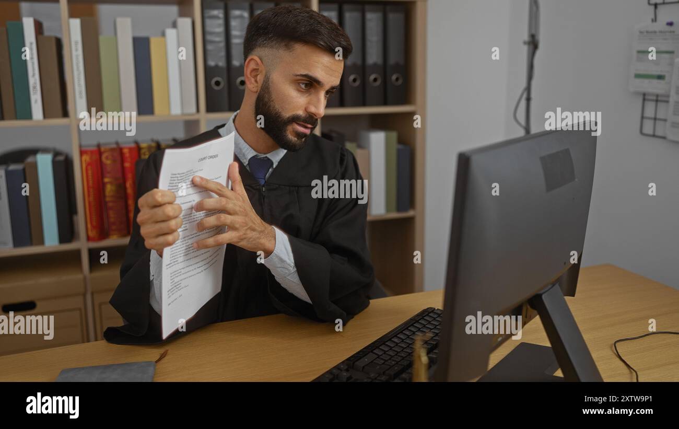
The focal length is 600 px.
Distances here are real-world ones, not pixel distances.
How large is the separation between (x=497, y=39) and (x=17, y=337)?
2.58m

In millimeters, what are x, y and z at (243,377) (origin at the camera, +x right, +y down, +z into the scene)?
(-187, 317, 1163)

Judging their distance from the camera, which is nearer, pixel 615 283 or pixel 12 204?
pixel 615 283

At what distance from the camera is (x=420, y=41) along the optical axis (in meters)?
2.59

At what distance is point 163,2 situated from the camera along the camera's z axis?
2.51 metres

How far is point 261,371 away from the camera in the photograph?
3.89 feet

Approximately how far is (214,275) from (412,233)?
5.60 feet

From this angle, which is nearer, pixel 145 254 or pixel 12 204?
pixel 145 254

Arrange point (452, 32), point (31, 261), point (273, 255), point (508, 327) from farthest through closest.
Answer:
point (452, 32), point (31, 261), point (273, 255), point (508, 327)

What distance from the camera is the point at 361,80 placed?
8.57 ft

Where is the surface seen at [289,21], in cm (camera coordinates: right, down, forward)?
(-14, -52, 161)

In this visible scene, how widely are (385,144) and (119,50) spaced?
1.16m

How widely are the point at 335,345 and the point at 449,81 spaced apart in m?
2.08

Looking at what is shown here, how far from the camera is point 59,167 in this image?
7.42 ft

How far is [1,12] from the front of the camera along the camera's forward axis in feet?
8.06

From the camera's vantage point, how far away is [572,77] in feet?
8.46

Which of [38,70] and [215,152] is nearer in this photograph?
[215,152]

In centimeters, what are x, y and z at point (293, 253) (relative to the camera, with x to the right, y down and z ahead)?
(-11, 9, 138)

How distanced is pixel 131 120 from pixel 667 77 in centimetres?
192

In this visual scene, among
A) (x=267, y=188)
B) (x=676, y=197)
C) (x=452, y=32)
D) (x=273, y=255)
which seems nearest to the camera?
(x=273, y=255)

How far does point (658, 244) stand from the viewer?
2.19 m

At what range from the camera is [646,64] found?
6.99ft

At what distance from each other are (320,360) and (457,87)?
2175mm
